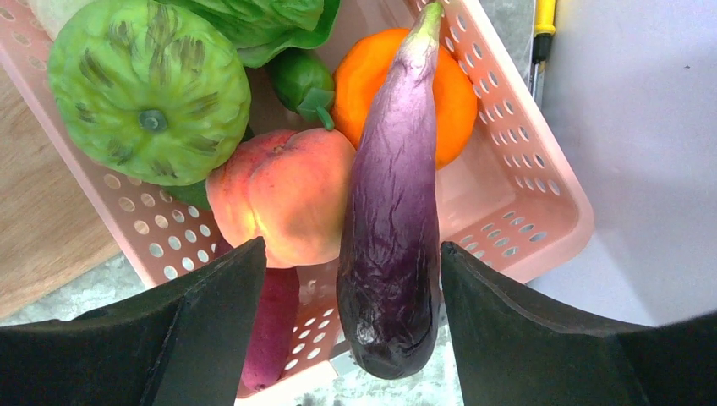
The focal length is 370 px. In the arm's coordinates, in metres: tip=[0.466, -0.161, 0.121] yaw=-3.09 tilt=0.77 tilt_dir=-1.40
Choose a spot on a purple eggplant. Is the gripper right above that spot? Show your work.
Purple eggplant: pixel (393, 211)
Going straight down, the gripper lands at: (351, 246)
Offset right in the image ≈ 0.017 m
Offset up in the image ≈ 0.015 m
Image right, in the arm's axes = (cos(yaw), sin(yaw)) = (cos(-3.09), sin(-3.09)) = (-0.999, -0.052)
Image up, in the arm's axes = (-sin(yaw), cos(yaw)) = (0.052, -0.999)
Move = offset right × image right + offset up × image up = 0.017 × (-0.999, -0.052) + 0.015 × (0.052, -0.999) = (-0.016, -0.016) m
Target = tip + move = (0.466, -0.161) + (-0.016, -0.016) = (0.450, -0.177) m
Length of the move = √((-0.016)² + (-0.016)²) = 0.023 m
Lined up (within 0.02 m)? 0.023 ≥ 0.02, so no
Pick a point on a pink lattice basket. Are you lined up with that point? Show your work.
Pink lattice basket: pixel (541, 161)
Going straight down, the gripper lands at: (351, 246)
Offset right in the image ≈ 0.086 m
Offset up in the image ≈ 0.035 m
Image right, in the arm's axes = (cos(yaw), sin(yaw)) = (cos(-3.09), sin(-3.09)) = (-0.999, -0.052)
Image up, in the arm's axes = (-sin(yaw), cos(yaw)) = (0.052, -0.999)
Move = offset right × image right + offset up × image up = 0.086 × (-0.999, -0.052) + 0.035 × (0.052, -0.999) = (-0.084, -0.039) m
Target = tip + move = (0.466, -0.161) + (-0.084, -0.039) = (0.382, -0.200) m
Length of the move = √((-0.084)² + (-0.039)²) = 0.093 m
Lined up (within 0.02 m)? 0.093 ≥ 0.02, so no
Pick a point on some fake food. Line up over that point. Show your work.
Fake food: pixel (283, 194)
Going straight down, the gripper lands at: (351, 246)
Offset right in the image ≈ -0.031 m
Offset up in the image ≈ 0.021 m
Image right, in the arm's axes = (cos(yaw), sin(yaw)) = (cos(-3.09), sin(-3.09)) = (-0.999, -0.052)
Image up, in the arm's axes = (-sin(yaw), cos(yaw)) = (0.052, -0.999)
Move = offset right × image right + offset up × image up = -0.031 × (-0.999, -0.052) + 0.021 × (0.052, -0.999) = (0.032, -0.019) m
Target = tip + move = (0.466, -0.161) + (0.032, -0.019) = (0.498, -0.180) m
Length of the move = √(0.032² + (-0.019)²) = 0.037 m
Lined up already (within 0.02 m)? 0.037 ≥ 0.02, so no
